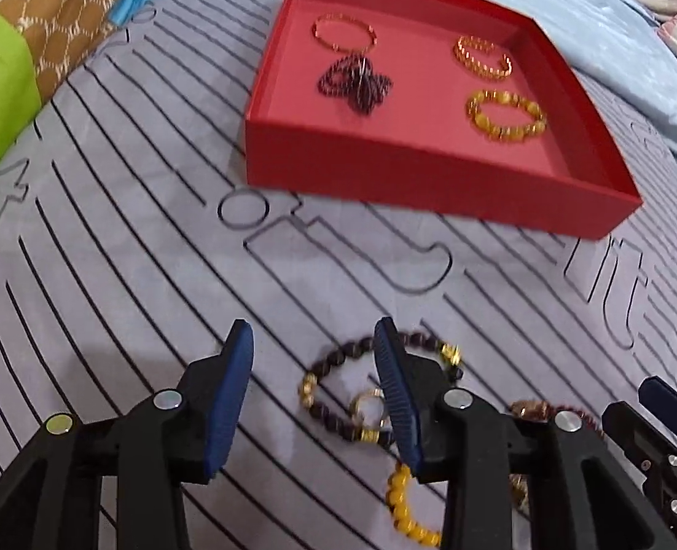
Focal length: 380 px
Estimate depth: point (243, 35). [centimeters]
24.6 cm

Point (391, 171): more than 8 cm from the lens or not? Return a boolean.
True

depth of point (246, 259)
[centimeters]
17.2 cm

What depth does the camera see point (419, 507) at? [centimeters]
14.3 cm

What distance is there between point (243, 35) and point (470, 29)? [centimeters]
22.4 cm

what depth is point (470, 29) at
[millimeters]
302 mm

